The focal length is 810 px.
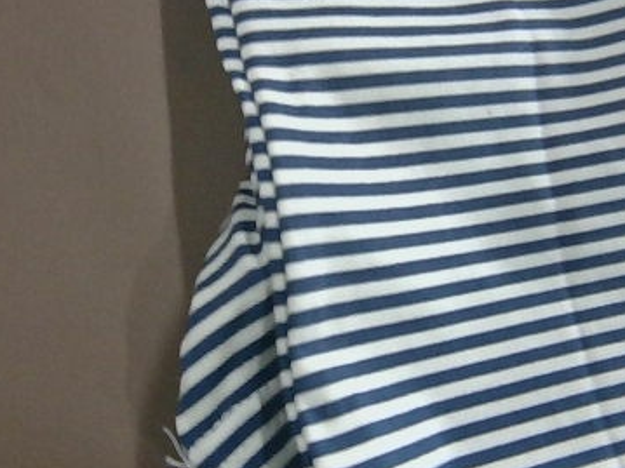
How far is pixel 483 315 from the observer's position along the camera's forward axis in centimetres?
19.7

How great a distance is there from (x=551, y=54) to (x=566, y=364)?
0.264ft

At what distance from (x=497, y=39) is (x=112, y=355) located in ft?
0.411

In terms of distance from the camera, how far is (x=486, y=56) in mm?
209

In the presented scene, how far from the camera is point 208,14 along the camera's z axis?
205mm

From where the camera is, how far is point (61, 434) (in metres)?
0.179

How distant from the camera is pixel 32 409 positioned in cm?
17.9

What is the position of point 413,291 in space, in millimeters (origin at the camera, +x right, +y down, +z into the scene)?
(24, 13, 191)

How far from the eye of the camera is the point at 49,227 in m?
0.188

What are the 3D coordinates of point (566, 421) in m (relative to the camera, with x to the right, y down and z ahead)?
(0.060, 0.044, 0.195)

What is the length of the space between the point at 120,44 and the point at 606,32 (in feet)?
0.419

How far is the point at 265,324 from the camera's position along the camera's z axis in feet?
0.587

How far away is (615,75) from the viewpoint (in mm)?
215

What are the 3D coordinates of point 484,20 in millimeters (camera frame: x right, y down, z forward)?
(45, -56, 212)

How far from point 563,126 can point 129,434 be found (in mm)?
132

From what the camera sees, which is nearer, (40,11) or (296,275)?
(296,275)

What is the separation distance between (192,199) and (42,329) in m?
0.046

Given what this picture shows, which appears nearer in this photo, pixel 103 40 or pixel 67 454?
pixel 67 454

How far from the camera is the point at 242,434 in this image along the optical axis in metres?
0.174

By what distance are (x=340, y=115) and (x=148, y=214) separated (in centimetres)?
5.2

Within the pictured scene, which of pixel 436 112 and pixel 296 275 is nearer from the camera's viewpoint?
pixel 296 275
